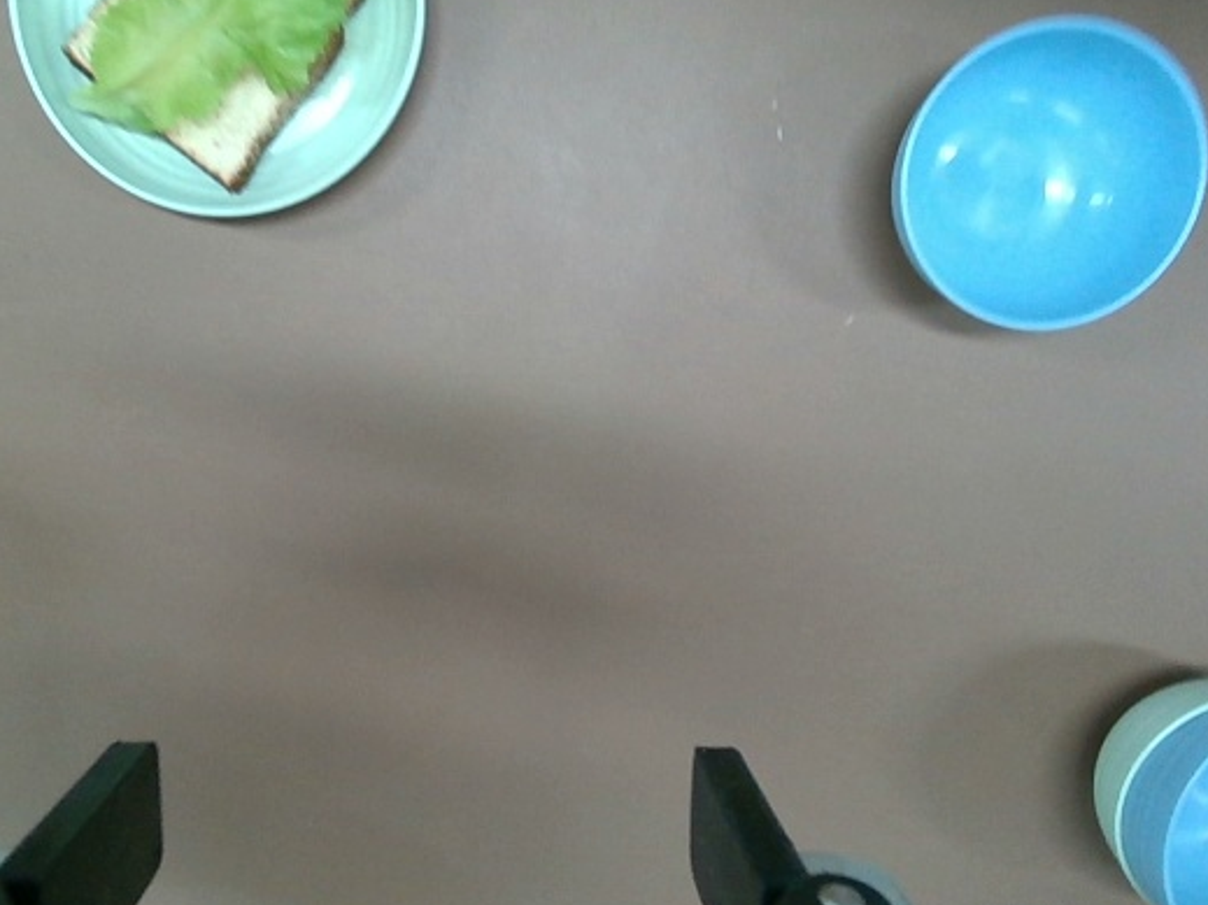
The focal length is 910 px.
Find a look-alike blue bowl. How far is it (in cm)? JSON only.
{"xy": [1050, 173], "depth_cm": 43.2}
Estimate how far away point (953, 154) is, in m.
0.434
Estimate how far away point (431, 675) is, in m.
0.502
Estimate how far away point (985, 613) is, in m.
0.486
